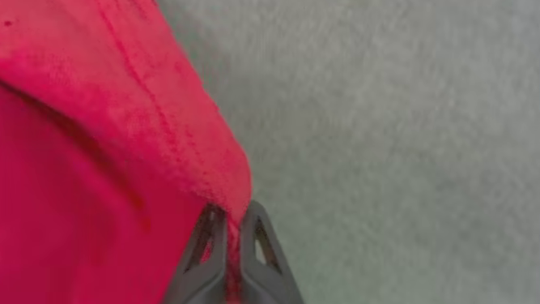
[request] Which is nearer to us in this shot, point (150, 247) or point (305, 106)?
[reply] Point (150, 247).
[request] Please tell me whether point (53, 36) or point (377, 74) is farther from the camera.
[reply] Point (377, 74).
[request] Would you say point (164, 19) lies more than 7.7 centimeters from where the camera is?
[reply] Yes.
